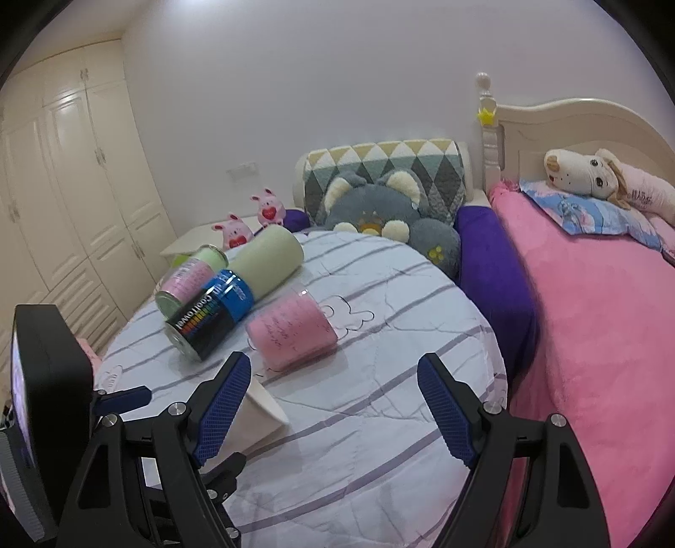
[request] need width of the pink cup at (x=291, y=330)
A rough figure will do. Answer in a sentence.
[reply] I'd say 7 centimetres.
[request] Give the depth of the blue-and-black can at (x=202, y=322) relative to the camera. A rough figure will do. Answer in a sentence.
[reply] That's 26 centimetres.
